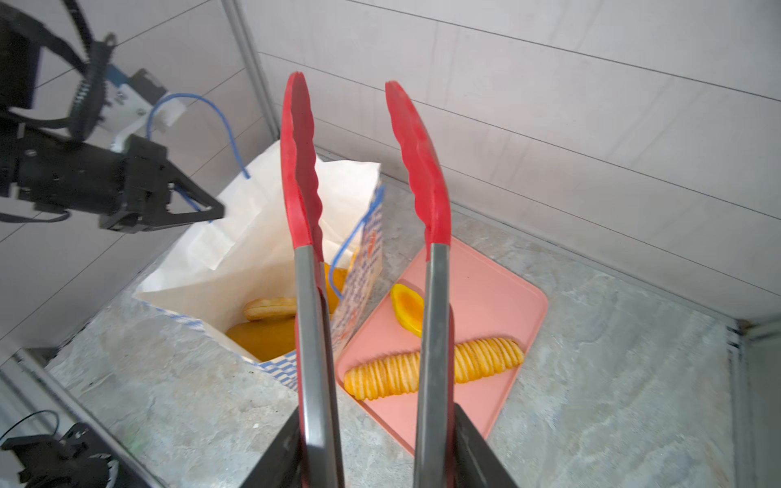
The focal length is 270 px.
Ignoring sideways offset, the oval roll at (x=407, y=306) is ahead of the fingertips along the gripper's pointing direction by 36 centimeters.
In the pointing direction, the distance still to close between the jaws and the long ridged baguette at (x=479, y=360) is 29 centimeters.
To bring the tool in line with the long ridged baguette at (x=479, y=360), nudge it right.
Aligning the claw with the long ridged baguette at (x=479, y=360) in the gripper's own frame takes 17 centimeters right and 27 centimeters down.
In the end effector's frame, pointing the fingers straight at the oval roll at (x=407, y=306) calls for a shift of 5 centimeters right and 21 centimeters down.
